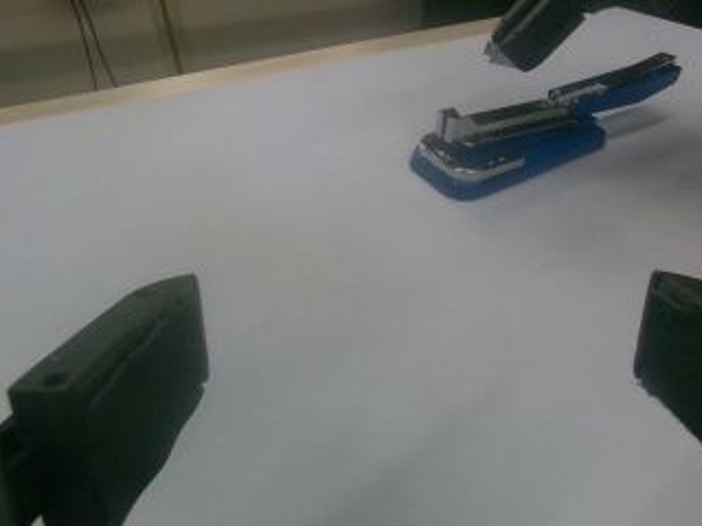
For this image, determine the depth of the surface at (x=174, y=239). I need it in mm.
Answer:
248
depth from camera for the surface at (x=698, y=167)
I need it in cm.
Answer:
29.4
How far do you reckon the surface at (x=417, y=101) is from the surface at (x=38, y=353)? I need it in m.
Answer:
0.299
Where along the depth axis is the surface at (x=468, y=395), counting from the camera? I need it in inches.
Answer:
6.9
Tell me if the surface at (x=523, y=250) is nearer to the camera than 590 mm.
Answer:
Yes
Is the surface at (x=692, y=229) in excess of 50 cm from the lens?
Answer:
No
